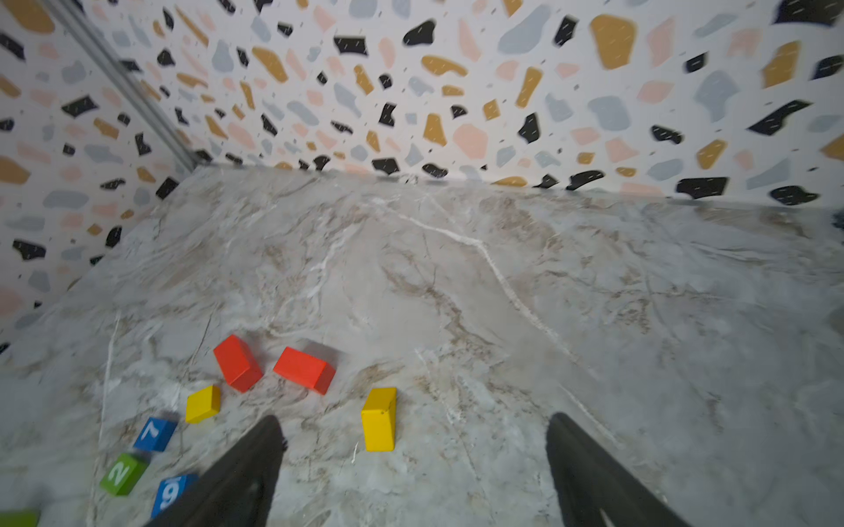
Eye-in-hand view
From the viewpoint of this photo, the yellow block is 29.6 centimetres away.
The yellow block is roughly 3.5 centimetres across.
